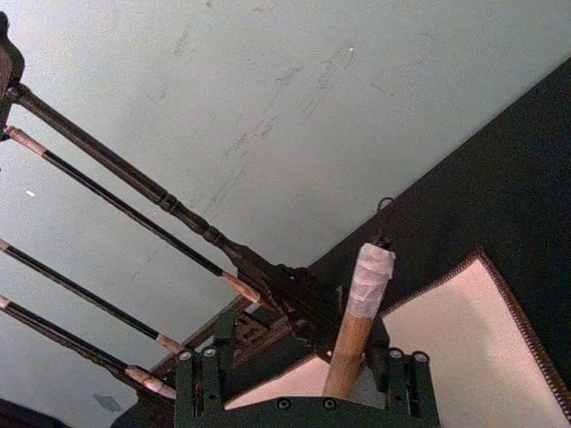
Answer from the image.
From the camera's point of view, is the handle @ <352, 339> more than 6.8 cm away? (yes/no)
yes
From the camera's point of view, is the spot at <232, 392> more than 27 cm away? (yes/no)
yes
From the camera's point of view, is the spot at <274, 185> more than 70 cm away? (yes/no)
no
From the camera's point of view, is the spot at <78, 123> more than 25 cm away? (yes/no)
yes
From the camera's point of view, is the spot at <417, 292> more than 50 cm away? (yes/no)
no
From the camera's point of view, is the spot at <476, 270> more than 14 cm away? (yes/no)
yes
